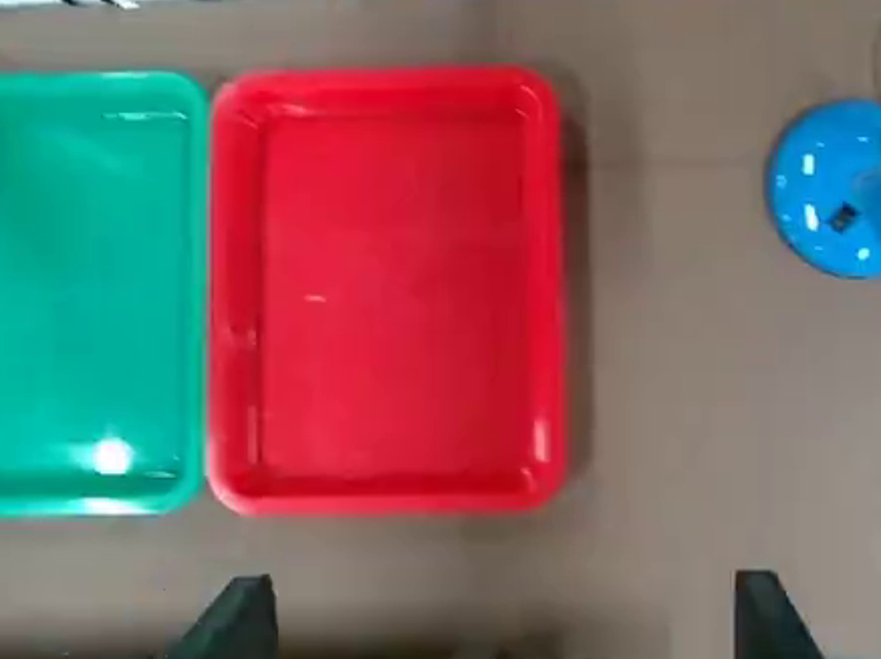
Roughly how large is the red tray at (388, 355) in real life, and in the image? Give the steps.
Real span: about 32.8 cm
Edges: (381, 72), (387, 513)
Span in pixels = sqrt((387 - 381)^2 + (513 - 72)^2) = 441 px
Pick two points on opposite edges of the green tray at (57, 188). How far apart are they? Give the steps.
Real span: about 32.9 cm
Edges: (57, 75), (57, 512)
Span in pixels = 512 - 75 = 437 px
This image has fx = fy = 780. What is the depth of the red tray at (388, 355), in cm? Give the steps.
Depth = focal length * real span / span in pixels = 780 * 32.8 / 441 = 58.0 cm
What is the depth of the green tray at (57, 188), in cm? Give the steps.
Depth = focal length * real span / span in pixels = 780 * 32.9 / 437 = 58.7 cm
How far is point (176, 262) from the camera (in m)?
0.608
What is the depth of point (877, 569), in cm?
59.2
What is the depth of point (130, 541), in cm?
59.5
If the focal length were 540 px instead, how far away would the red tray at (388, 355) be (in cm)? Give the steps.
Depth = focal length * real span / span in pixels = 540 * 32.8 / 441 = 40.2 cm
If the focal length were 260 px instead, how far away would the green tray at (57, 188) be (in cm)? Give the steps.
Depth = focal length * real span / span in pixels = 260 * 32.9 / 437 = 19.6 cm
